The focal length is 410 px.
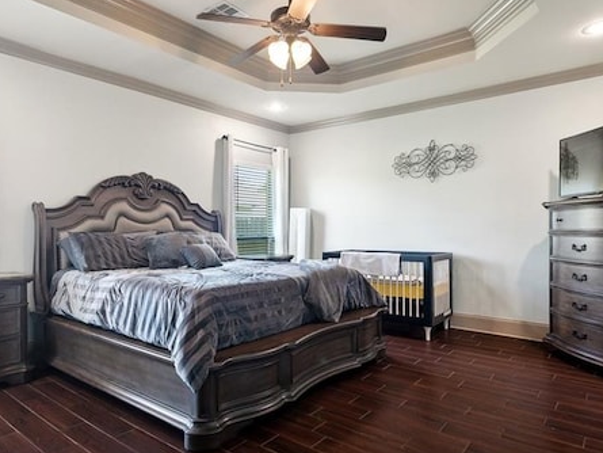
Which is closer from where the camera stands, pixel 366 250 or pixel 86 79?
pixel 86 79

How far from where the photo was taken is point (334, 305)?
10.3 feet

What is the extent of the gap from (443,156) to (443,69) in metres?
1.14

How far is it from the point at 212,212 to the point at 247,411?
311 cm

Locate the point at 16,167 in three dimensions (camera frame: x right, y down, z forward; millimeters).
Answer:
(-2394, -493, 3488)

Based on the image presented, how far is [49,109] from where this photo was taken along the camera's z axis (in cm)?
370

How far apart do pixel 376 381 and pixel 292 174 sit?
3.83 meters

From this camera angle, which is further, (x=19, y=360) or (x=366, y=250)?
(x=366, y=250)

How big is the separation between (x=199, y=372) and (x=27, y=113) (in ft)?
9.45

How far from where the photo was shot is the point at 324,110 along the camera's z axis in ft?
17.8

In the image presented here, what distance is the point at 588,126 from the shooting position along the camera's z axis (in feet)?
13.1

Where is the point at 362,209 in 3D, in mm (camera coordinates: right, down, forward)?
(825, -225, 5604)

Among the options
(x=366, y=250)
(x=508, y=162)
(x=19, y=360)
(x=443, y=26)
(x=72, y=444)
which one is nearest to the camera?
(x=72, y=444)

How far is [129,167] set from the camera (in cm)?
430

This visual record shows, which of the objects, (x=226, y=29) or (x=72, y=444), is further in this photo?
(x=226, y=29)

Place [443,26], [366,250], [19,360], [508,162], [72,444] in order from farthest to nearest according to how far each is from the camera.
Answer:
[366,250] → [508,162] → [443,26] → [19,360] → [72,444]

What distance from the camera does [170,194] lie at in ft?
15.2

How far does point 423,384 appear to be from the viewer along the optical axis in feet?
10.1

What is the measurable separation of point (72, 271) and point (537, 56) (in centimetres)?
444

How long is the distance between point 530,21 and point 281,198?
3.67m

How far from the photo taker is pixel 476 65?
12.9 feet

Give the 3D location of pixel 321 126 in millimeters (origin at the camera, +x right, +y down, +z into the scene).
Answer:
(294, -1434, 6002)

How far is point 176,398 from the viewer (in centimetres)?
230
